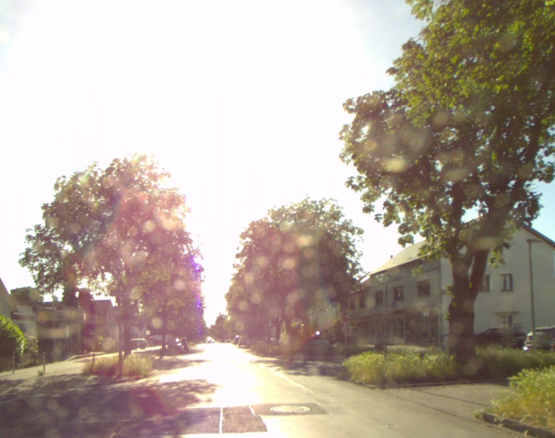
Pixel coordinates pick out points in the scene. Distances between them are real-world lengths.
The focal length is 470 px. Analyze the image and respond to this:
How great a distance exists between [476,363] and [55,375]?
52.3ft

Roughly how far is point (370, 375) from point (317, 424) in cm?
579

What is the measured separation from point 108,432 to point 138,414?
6.26 feet

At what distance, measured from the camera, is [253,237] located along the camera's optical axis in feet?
117

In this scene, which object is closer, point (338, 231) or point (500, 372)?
point (500, 372)

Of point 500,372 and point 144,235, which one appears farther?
point 144,235

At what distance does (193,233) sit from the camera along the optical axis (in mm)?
24285

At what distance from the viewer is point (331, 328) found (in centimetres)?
5788

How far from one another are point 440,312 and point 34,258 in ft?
99.2

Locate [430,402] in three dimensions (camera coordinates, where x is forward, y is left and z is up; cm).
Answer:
(1062, -343, -409)

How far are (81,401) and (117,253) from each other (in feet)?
37.4

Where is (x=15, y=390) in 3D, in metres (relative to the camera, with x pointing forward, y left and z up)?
(14.40, 9.03, -5.67)

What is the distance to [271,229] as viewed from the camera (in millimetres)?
33808

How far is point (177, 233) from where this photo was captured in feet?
73.0

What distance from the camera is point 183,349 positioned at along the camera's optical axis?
155 ft

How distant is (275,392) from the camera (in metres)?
12.6

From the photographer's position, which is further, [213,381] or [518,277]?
[518,277]

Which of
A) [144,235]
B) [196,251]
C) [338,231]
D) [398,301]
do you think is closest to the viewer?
[144,235]

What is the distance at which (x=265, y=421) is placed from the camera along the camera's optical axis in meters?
8.29

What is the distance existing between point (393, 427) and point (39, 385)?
13.0 m

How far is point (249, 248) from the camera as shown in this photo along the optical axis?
117 feet

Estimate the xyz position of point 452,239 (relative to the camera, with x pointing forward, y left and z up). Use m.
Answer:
(14.48, -4.80, -0.68)

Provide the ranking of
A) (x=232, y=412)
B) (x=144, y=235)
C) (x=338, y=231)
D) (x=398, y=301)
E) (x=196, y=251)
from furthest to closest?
(x=398, y=301) → (x=338, y=231) → (x=196, y=251) → (x=144, y=235) → (x=232, y=412)
